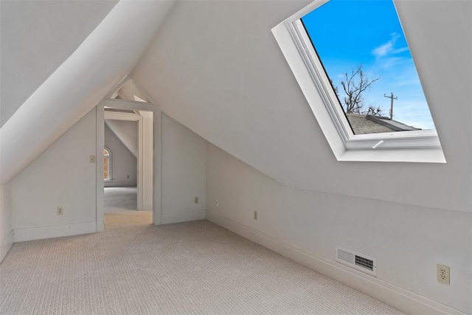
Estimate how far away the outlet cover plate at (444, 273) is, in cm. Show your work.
Endpoints: (443, 264), (443, 284)
Actual size ≈ 12.6 cm
Size in the image = 284 - 264 = 20 px
Focal length ≈ 300 px
Distance = focal length * actual size / size in the image = 300 * 12.6 / 20 = 189.0 cm
